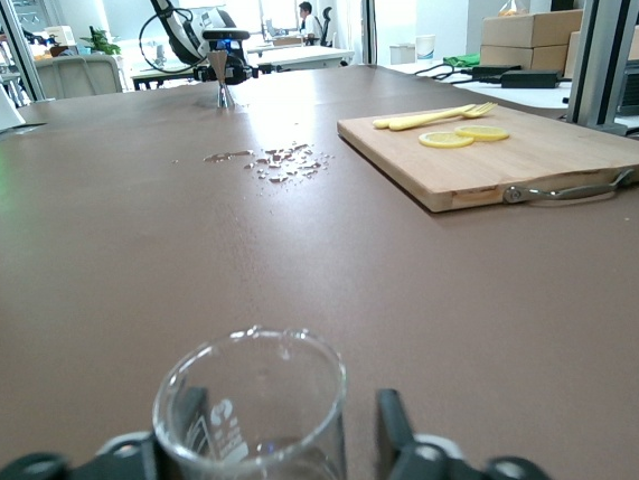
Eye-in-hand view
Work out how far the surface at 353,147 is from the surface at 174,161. 9.2 inches.
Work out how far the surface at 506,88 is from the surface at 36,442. 39.4 inches.
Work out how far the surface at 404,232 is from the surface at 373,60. 55.9 inches.
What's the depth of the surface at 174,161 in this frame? 22.4 inches.
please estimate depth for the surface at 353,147 21.8 inches.
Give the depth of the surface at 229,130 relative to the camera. 28.5 inches.
